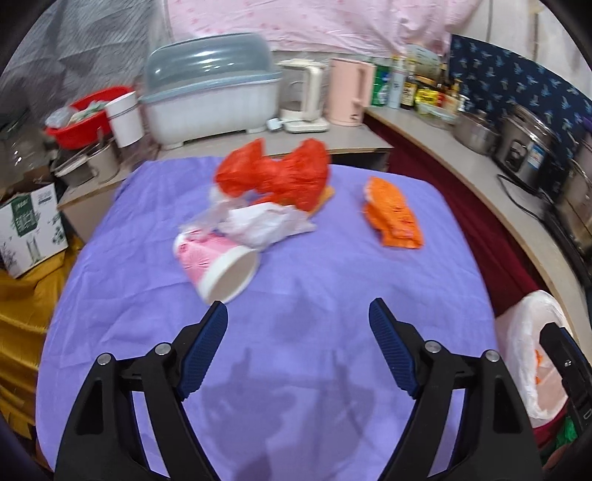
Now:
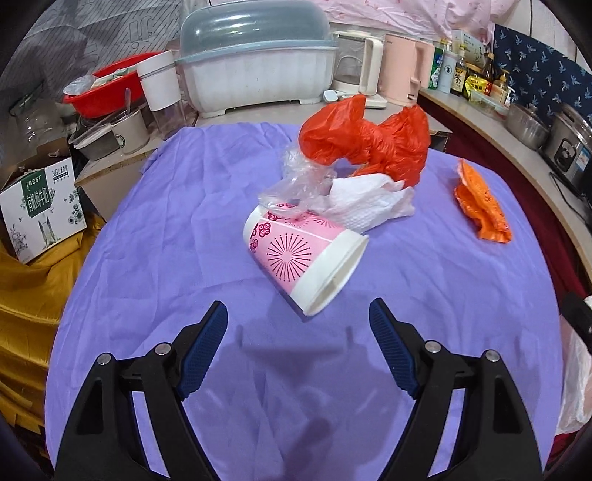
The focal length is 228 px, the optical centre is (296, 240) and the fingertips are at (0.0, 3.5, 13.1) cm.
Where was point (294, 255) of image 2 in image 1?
[198, 266]
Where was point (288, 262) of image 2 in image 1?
[195, 271]
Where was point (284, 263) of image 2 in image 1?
[192, 271]
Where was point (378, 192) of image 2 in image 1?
[265, 216]
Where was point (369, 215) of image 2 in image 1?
[262, 234]
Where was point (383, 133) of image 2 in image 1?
[280, 167]
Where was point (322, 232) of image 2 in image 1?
[219, 248]
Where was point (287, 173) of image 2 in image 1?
[210, 205]
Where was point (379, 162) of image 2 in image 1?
[274, 192]
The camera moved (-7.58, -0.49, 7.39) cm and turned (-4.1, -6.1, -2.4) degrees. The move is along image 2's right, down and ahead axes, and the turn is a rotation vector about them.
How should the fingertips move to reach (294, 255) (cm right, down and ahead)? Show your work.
In image 1: (198, 266)
Lens distortion: too large to triangulate
Depth ~ 15.7 cm
Right of the camera = (x - centre x) * depth / focal length = (294 - 296) * 15.7 / 228 = -0.1 cm
Down from the camera = (y - centre y) * depth / focal length = (255 - 240) * 15.7 / 228 = 1.0 cm
From the fingertips = (right, down, depth) - fingertips = (-0.1, 1.0, 15.7) - (0.0, 3.5, 13.1) = (-0.1, -2.5, 2.6) cm
Between the fingers? no
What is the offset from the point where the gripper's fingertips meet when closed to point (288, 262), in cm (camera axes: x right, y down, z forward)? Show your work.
In image 1: (195, 271)
Lens distortion: too large to triangulate
Depth ~ 15.8 cm
Right of the camera = (x - centre x) * depth / focal length = (288 - 296) * 15.8 / 228 = -0.6 cm
Down from the camera = (y - centre y) * depth / focal length = (262 - 240) * 15.8 / 228 = 1.5 cm
From the fingertips = (right, down, depth) - fingertips = (-0.6, 1.5, 15.8) - (0.0, 3.5, 13.1) = (-0.6, -2.0, 2.7) cm
Between the fingers? no
